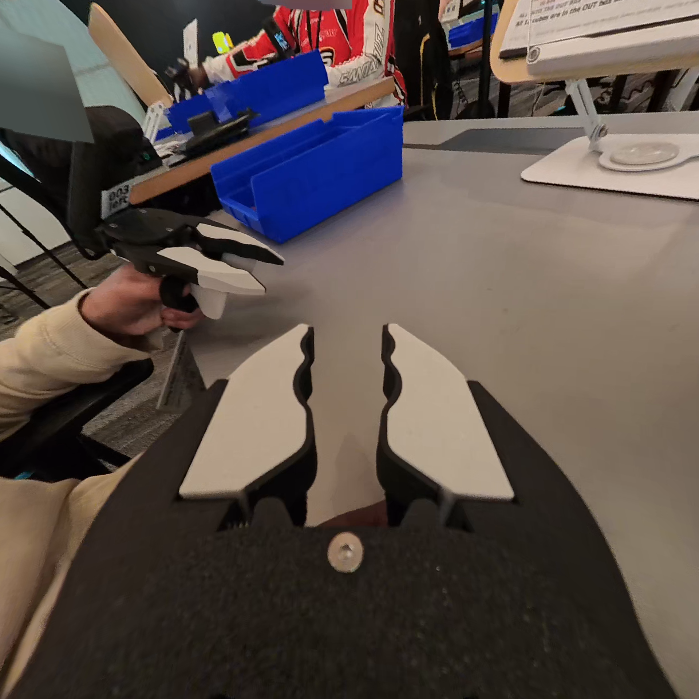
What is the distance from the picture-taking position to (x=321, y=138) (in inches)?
23.76

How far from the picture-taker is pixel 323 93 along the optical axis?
2.788 feet

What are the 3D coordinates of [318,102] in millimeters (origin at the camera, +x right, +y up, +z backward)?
(-89, 705, -836)

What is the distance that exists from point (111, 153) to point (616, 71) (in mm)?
448

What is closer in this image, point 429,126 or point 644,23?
point 644,23

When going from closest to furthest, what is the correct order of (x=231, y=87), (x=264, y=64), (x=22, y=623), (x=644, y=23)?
(x=22, y=623) → (x=644, y=23) → (x=231, y=87) → (x=264, y=64)

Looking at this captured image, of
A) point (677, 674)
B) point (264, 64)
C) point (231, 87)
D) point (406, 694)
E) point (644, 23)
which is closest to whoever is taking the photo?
point (406, 694)

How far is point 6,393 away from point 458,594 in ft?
1.52

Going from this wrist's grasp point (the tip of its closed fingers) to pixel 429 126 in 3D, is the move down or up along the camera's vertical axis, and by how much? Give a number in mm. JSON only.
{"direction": "up", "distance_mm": 549}

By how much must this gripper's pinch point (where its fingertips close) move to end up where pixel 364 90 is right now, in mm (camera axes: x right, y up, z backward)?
(41, 667, -623)

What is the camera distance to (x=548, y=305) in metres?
0.25

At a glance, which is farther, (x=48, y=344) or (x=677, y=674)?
(x=48, y=344)

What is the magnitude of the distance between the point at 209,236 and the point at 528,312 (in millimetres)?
306

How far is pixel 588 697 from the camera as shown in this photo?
0.119 ft

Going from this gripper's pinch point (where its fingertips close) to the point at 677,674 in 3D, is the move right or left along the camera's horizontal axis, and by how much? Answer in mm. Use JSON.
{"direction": "right", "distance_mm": 123}

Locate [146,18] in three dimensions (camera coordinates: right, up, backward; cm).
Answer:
(-179.5, 293.1, -259.3)

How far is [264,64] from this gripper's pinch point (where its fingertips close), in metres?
1.24

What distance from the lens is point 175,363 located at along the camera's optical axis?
0.61 meters

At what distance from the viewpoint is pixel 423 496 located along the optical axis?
6.7 centimetres

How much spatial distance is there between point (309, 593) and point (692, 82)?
3.05m

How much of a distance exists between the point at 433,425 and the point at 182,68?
5.537 feet

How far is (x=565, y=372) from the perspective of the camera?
20.3cm

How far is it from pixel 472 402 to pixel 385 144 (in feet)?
1.73

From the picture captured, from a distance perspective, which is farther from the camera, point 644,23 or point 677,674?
point 644,23

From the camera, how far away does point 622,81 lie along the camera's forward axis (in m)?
1.34

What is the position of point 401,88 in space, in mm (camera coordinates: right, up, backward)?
(227, 1151, -1292)

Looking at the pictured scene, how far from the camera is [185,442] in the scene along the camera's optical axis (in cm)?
7.2
